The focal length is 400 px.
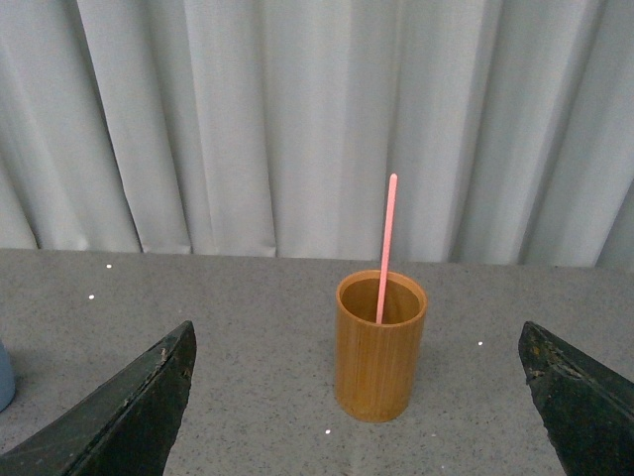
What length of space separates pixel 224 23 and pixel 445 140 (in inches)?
12.68

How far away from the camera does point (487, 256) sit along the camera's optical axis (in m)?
0.66

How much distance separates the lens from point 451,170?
1.846 feet

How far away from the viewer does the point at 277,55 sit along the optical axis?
51.5 cm

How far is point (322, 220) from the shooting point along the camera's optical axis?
61.6cm

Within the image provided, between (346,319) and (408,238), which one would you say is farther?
(408,238)

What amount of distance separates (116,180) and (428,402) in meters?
0.53

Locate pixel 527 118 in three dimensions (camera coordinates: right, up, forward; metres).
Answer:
(0.290, 0.172, 0.540)

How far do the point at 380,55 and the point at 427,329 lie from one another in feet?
1.15

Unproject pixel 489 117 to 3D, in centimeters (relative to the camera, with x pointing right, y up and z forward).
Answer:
(25.1, 18.2, 56.9)

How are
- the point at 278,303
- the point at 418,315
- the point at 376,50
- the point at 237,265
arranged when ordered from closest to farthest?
the point at 418,315, the point at 376,50, the point at 278,303, the point at 237,265

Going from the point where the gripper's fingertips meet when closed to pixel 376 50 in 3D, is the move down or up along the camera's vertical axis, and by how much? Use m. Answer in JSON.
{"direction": "up", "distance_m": 0.261}

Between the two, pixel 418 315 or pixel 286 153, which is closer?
pixel 418 315

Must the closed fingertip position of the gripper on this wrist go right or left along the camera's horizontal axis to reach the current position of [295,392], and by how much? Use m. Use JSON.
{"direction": "left", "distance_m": 0.031}

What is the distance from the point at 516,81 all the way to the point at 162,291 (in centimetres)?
57.4

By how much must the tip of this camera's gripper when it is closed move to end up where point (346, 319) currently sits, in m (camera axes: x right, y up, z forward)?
(0.017, -0.044, 0.242)

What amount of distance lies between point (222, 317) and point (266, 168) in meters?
0.22

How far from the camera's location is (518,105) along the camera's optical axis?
54.4cm

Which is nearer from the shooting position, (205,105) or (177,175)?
(205,105)

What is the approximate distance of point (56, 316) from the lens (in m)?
0.52

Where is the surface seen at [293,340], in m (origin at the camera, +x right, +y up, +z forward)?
(-0.029, -0.120, 0.484)

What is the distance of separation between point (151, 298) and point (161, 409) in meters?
0.51

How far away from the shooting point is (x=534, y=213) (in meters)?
0.62

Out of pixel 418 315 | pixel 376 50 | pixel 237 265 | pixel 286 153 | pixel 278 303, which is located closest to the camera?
pixel 418 315

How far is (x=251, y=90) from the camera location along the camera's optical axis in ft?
1.68

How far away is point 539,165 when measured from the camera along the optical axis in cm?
55.2

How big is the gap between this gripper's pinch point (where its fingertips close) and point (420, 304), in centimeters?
27.0
